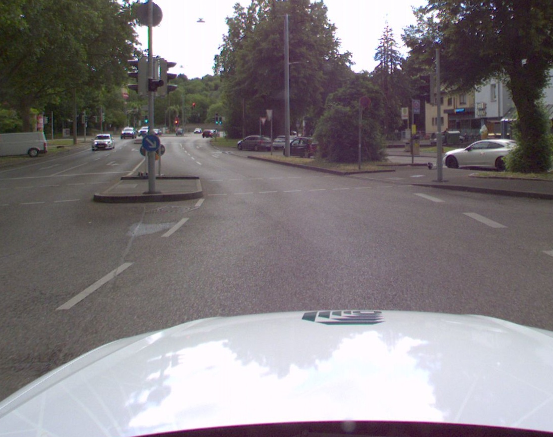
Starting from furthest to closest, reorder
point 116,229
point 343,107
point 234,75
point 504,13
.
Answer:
1. point 234,75
2. point 343,107
3. point 504,13
4. point 116,229

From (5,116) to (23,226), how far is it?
5366 centimetres

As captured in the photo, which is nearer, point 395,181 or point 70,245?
point 70,245

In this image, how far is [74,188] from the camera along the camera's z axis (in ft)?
49.4

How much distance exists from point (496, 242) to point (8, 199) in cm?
1155

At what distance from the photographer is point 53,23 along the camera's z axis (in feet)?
81.6

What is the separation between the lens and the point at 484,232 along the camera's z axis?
723 cm

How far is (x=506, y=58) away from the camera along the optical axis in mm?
13903

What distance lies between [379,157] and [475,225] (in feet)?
52.7

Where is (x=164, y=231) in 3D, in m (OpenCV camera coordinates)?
(-1.72, 0.15, 8.23)

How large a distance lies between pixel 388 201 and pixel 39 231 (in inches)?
265

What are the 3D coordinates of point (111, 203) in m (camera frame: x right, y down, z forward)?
(-3.57, -0.40, 11.51)

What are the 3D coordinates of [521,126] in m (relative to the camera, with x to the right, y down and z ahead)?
(8.13, -2.91, 14.99)

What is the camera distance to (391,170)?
60.8 ft

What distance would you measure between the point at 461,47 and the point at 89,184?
40.7 ft

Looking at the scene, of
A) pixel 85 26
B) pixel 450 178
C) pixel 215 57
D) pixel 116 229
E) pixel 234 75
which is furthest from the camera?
pixel 215 57

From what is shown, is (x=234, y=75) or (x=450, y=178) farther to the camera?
(x=234, y=75)

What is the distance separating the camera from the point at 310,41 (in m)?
51.8

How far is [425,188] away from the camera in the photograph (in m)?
13.4

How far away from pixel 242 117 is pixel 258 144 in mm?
30864

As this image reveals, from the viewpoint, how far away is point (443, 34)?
543 inches

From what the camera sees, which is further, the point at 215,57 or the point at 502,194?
the point at 215,57

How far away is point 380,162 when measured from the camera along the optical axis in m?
21.4
